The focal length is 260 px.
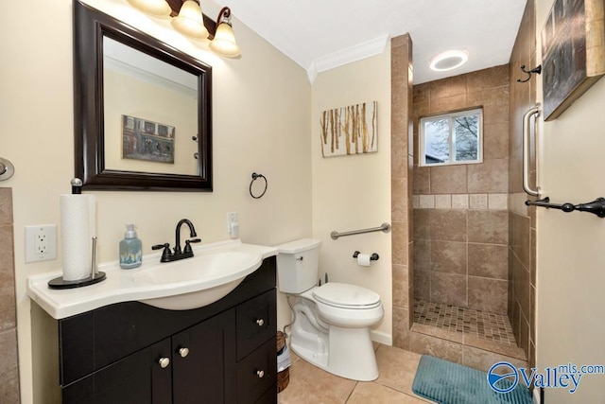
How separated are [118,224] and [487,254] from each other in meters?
2.86

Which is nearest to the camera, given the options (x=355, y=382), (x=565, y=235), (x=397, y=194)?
(x=565, y=235)

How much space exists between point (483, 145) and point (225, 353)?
2.69 m

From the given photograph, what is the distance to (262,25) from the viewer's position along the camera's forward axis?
1.83 meters

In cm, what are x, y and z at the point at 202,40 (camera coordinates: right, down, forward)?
(-56, -91, 148)

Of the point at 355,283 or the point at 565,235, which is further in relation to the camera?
the point at 355,283

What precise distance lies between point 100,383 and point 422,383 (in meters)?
1.71

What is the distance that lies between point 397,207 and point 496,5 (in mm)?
1443

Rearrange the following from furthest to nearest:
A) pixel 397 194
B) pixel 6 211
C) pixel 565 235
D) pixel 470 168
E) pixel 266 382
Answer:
1. pixel 470 168
2. pixel 397 194
3. pixel 266 382
4. pixel 565 235
5. pixel 6 211

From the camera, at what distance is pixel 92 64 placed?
104cm

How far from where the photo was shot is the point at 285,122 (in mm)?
2113

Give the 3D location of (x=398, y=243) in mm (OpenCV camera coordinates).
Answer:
(737, 320, 2021)

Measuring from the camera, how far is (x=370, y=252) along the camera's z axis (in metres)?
2.15

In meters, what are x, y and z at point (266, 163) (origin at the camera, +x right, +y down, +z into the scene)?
(-0.27, -0.28, 1.92)

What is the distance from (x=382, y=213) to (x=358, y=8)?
1.43m

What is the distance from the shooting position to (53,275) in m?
0.95

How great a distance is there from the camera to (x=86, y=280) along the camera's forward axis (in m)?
0.89

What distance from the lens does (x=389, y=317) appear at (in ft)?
6.81

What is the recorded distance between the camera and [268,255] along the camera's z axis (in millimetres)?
1339

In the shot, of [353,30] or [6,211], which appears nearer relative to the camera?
[6,211]

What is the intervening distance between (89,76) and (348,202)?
1810 millimetres

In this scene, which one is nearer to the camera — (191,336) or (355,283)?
(191,336)

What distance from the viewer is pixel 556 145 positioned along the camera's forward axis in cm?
117
